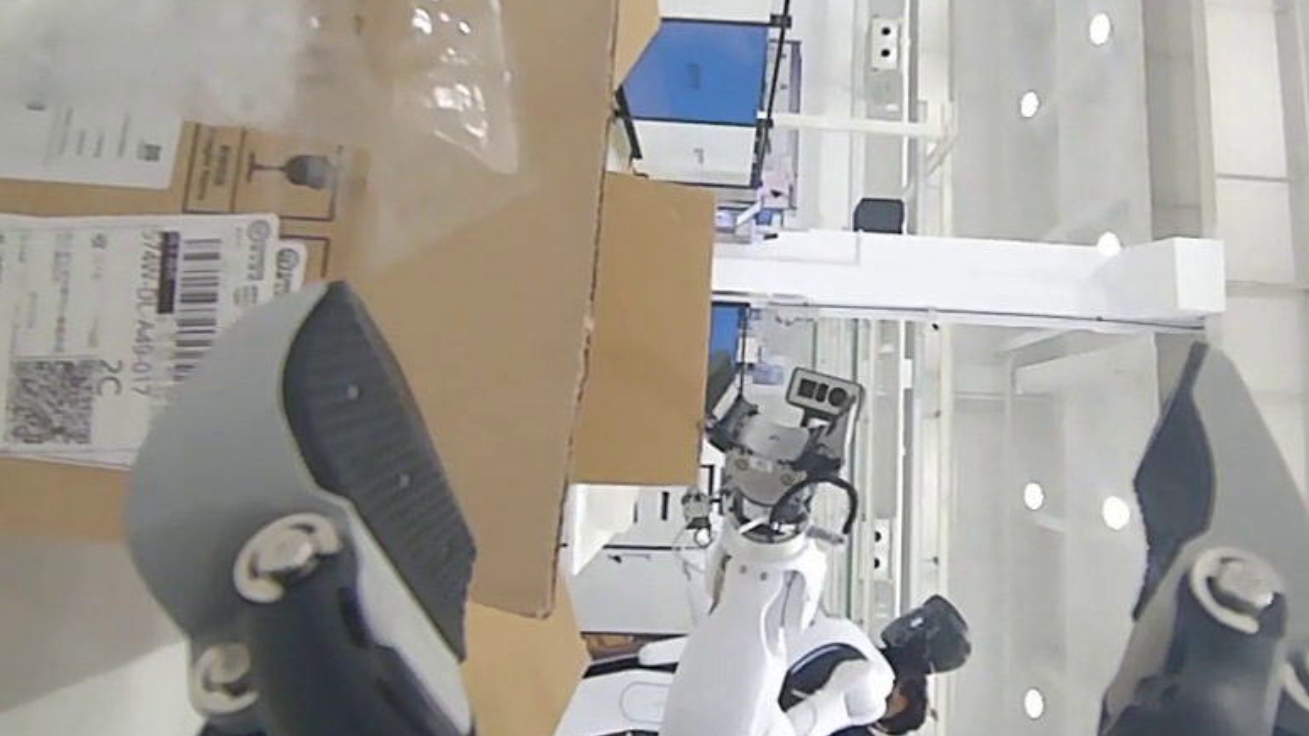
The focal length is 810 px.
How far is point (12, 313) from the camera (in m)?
0.241
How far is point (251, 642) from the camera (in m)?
0.069
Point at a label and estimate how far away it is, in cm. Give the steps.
Location: (43, 340)
Edge pixels: (92, 460), (96, 218)
Apparent span = √((96 - 92)² + (460 - 218)²) = 242 px
Physical span ≈ 7.6 cm
Depth = focal length · physical span / apparent span = 810 · 7.6 / 242 = 25.4 cm
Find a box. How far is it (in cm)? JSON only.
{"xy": [545, 334], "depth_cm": 20.0}
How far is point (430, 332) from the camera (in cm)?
22.3
